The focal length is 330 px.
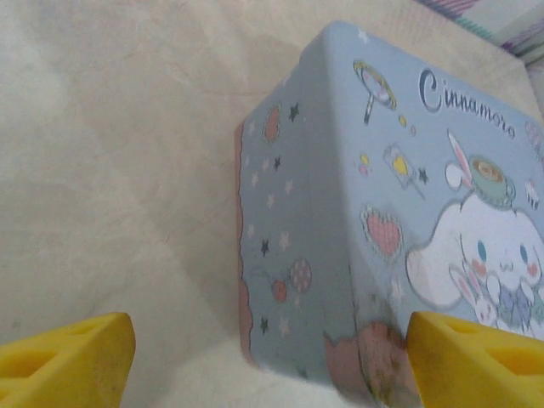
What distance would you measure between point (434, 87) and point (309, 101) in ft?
0.202

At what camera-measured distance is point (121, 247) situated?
130 mm

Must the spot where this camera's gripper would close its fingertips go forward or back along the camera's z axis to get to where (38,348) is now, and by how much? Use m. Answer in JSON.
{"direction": "back", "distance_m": 0.023}

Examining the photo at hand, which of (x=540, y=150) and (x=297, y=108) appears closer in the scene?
(x=297, y=108)

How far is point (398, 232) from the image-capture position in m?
0.104

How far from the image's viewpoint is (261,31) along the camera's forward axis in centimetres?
20.4

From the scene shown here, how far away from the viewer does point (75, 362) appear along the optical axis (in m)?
0.066

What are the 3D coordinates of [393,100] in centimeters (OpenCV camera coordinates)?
(4.7, -3.8, 12.2)

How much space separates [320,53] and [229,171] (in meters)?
0.071

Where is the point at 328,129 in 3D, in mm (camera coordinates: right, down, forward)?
(20, -24, 107)

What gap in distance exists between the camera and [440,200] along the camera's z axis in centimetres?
12.1

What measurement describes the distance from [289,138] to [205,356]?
94 millimetres

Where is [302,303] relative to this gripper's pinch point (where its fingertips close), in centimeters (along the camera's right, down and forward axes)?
(1.1, -0.3, 1.6)

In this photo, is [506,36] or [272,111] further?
[506,36]

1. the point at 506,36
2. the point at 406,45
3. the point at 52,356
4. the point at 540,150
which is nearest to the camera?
the point at 52,356

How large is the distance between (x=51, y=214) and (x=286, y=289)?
89mm

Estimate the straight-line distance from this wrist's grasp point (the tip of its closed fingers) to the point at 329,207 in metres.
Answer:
0.040

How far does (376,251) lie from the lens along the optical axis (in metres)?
0.097

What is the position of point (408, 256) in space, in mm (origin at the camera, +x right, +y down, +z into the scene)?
(44, 16, 104)

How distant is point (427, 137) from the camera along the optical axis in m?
0.127

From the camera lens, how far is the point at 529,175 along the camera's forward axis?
0.169m

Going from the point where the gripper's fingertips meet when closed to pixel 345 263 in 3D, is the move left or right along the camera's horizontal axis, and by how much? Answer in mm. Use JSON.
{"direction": "right", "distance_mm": 21}

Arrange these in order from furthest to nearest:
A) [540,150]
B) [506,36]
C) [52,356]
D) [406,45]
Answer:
[506,36], [406,45], [540,150], [52,356]

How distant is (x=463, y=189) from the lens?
5.19 inches

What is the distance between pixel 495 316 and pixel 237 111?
0.146 m

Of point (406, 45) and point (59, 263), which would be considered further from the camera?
point (406, 45)

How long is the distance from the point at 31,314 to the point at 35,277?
12 mm
